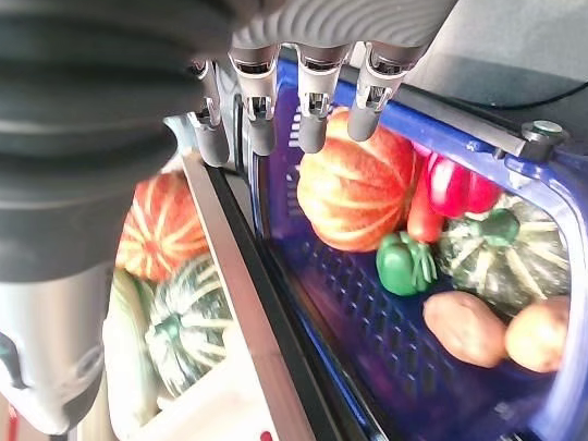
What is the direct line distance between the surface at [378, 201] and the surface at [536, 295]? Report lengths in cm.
Roughly 19.6cm.
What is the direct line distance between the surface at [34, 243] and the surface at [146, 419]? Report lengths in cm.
Roughly 58.1cm.
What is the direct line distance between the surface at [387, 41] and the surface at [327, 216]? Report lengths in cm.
Roughly 35.1cm.
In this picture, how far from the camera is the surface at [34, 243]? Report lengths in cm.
Roughly 6.0cm.
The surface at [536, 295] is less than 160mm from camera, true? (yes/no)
No.
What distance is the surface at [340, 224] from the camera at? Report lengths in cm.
Roughly 45.2cm.
